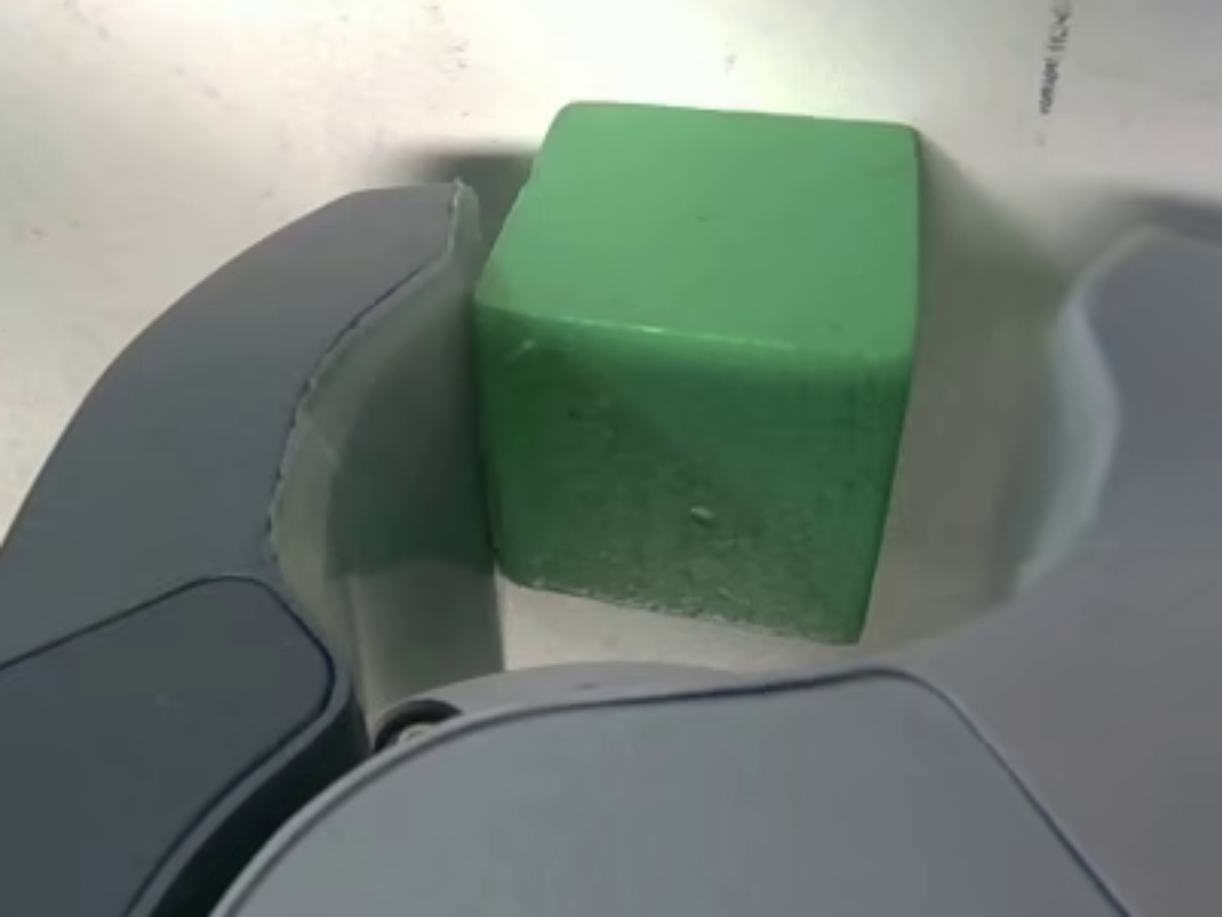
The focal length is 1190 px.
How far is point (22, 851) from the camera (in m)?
0.062
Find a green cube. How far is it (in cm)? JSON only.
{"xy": [711, 361], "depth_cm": 10.4}
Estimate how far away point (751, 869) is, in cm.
5.3
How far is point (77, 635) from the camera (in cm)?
7.3
